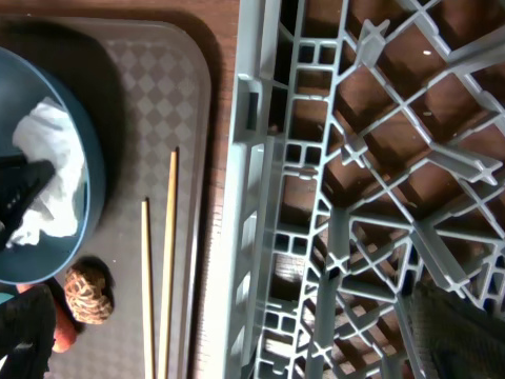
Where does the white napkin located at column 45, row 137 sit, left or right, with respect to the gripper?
left
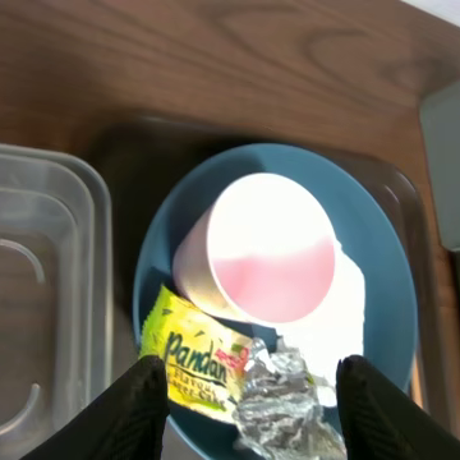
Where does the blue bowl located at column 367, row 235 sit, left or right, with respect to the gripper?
right
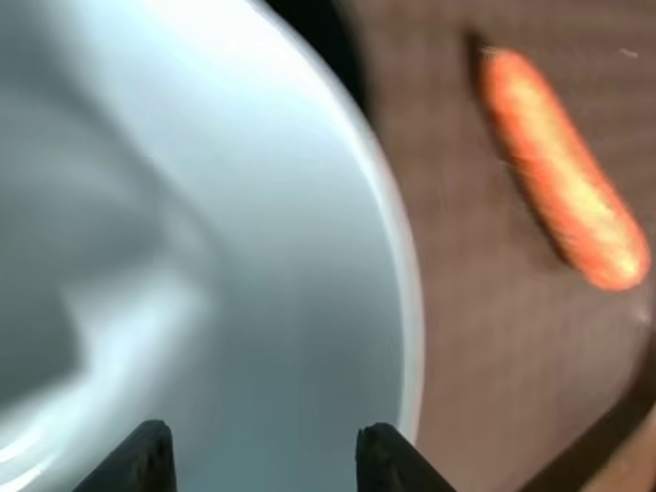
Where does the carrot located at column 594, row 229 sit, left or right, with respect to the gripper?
right
